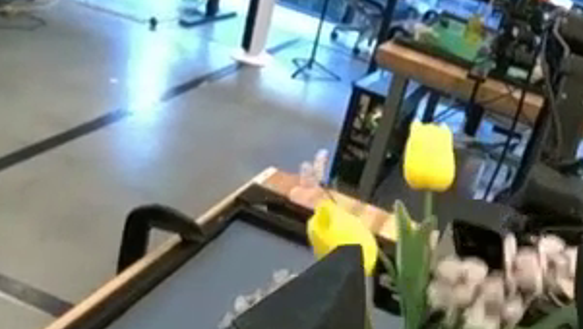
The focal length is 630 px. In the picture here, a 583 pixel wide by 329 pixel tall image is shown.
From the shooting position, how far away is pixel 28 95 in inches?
117.43

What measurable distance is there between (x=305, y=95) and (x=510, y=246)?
3.341 metres

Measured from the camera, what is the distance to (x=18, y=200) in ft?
7.482

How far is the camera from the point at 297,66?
4.224m

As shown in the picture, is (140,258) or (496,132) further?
(496,132)

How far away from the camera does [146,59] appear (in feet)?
12.063

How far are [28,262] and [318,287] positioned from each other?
2089mm

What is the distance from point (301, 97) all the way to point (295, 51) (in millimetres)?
864

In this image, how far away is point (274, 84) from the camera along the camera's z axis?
3806 mm

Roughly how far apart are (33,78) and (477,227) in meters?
3.026

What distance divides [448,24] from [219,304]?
79.85 inches

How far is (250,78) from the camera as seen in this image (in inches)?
150.06

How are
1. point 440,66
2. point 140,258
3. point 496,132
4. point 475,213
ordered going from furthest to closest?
1. point 496,132
2. point 440,66
3. point 140,258
4. point 475,213

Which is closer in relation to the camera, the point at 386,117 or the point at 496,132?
the point at 386,117

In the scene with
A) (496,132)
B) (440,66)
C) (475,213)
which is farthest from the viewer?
(496,132)

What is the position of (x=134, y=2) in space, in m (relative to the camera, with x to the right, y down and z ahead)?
(-1.040, -1.109, 4.577)

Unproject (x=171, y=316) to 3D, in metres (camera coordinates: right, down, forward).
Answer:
(-0.125, 0.164, 0.713)

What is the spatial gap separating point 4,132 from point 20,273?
0.894 m

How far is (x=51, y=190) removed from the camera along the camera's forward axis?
2.378 meters

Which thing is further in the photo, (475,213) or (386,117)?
(386,117)

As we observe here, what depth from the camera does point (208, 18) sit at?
461.9 centimetres

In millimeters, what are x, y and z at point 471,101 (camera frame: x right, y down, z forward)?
(600, -210, 2020)

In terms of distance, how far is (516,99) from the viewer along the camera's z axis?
6.323 feet
